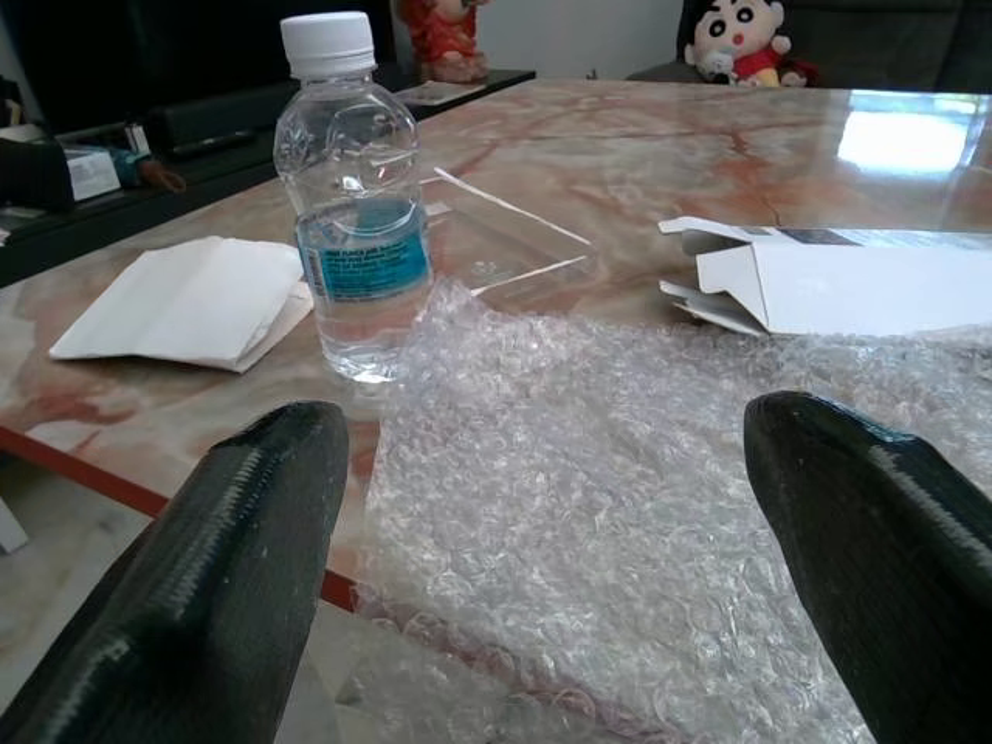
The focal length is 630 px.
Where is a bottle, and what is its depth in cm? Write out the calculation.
Position in the image: (346, 135)
Edges: (293, 204), (421, 191)
Size in pixels = sqrt((421 - 293)^2 + (204 - 191)^2) = 129 px
True size: about 4.8 cm
Depth = focal length * true size / size in pixels = 630 * 4.8 / 129 = 23.4 cm
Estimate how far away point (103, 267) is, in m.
0.40
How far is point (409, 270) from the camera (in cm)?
24.5
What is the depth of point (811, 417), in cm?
8.4
